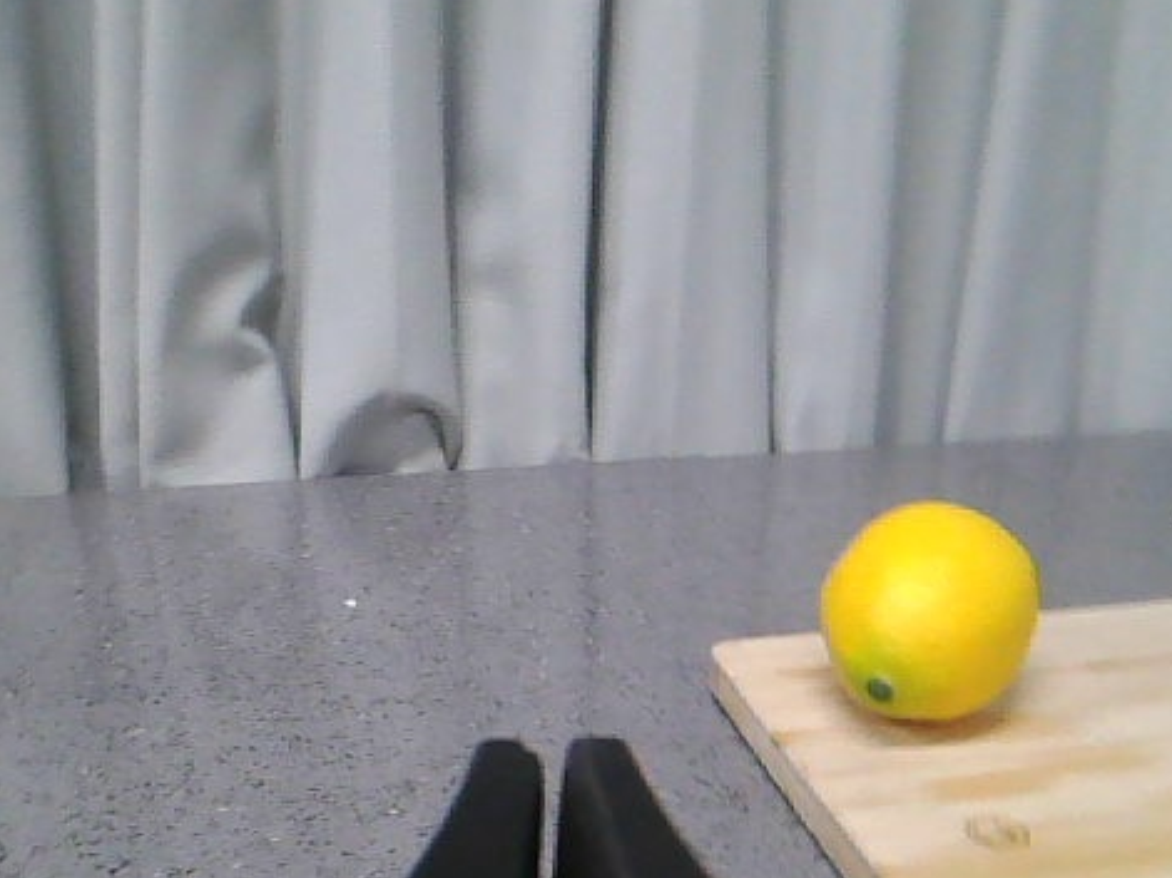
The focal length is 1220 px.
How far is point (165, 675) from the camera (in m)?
0.491
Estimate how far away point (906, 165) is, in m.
0.782
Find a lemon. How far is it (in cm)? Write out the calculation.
Pixel: (931, 595)
Edges: (892, 717), (962, 505)
Size in pixels = √((962 - 892)² + (717 - 505)²) = 223 px
Physical size ≈ 7.6 cm
Depth = focal length × physical size / size in pixels = 1220 × 7.6 / 223 = 41.6 cm
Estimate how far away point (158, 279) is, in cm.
68.6
